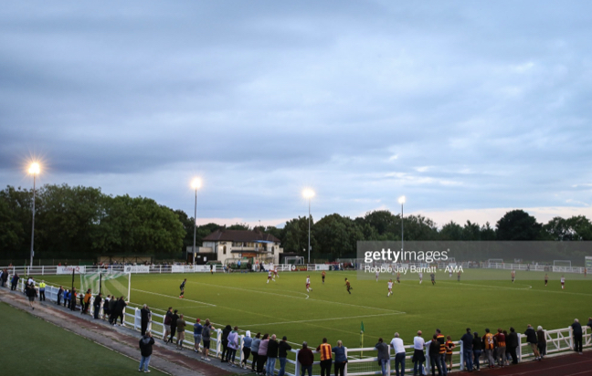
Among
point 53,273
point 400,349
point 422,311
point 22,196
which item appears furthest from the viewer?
point 22,196

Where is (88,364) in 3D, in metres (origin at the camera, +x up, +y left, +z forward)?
(-5.77, 6.78, 16.58)

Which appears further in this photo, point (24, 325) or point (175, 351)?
point (24, 325)

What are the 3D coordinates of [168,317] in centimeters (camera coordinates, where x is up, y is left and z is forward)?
(-548, 540, 2153)

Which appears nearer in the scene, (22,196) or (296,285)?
(296,285)

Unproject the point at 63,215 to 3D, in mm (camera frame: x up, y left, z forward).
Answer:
(-4251, 35473, 77500)

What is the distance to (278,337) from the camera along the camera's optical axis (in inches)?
902

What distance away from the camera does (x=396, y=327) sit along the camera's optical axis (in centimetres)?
2598

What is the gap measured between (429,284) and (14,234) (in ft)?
185

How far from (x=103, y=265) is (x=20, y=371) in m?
52.3

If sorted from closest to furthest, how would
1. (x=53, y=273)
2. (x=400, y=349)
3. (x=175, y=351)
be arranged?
(x=400, y=349)
(x=175, y=351)
(x=53, y=273)

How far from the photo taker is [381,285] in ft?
177

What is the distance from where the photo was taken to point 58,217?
77.8 m

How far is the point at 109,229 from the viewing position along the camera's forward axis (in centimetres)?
7788

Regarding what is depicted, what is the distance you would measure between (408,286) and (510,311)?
2048 cm

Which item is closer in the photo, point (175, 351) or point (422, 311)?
point (175, 351)

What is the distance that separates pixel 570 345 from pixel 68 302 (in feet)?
89.2

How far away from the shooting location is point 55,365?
1633 centimetres

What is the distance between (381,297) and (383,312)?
9.01 m

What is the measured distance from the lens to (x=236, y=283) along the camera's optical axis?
177 feet

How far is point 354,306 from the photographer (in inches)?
1371

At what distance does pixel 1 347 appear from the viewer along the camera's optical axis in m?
19.0

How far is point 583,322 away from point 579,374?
14.0 m
